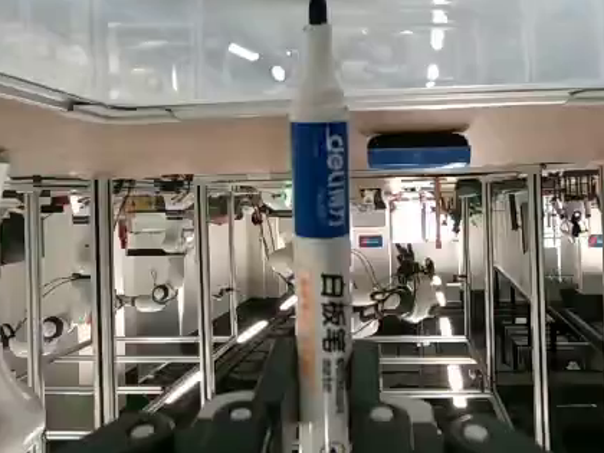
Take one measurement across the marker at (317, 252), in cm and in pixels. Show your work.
True span ≈ 1.3 cm
Edges: (294, 253), (350, 252)
Apparent span = √((350 - 294)² + (253 - 252)²) = 56 px
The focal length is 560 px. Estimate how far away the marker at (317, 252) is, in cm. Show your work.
Depth = focal length · true span / apparent span = 560 · 1.3 / 56 = 13.0 cm
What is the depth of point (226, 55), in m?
0.20
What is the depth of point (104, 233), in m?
1.68
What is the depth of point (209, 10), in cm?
15.1
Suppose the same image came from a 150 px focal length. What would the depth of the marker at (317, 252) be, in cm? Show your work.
Depth = focal length · true span / apparent span = 150 · 1.3 / 56 = 3.5 cm
